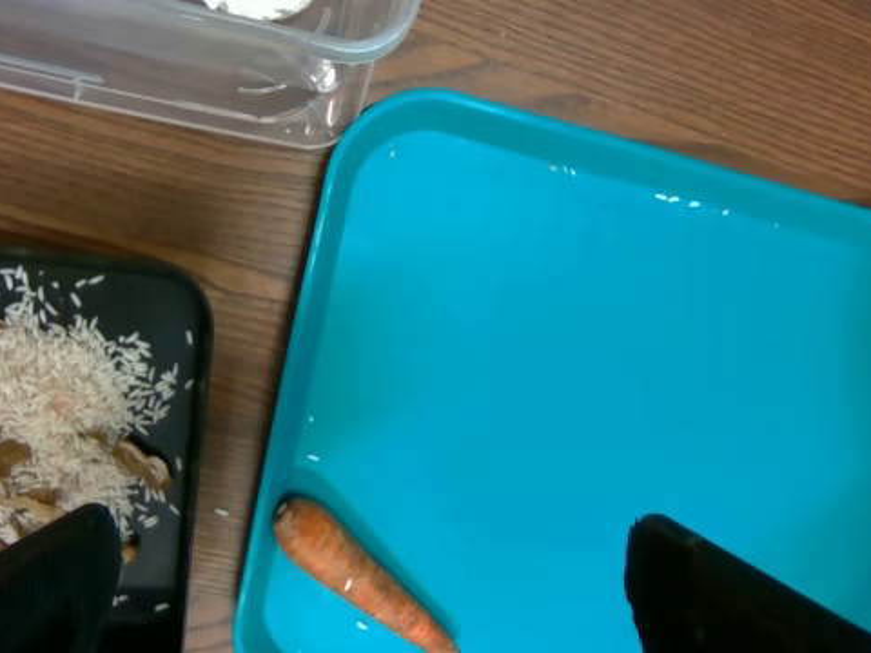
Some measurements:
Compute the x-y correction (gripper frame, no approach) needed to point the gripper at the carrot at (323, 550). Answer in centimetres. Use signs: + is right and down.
[-2.3, 13.4]
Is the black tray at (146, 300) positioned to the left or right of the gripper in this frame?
left
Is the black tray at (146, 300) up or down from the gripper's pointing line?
down
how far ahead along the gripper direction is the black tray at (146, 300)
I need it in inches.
6.5
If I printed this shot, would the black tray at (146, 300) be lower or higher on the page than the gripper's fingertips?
higher
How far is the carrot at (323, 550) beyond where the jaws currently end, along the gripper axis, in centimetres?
12.2
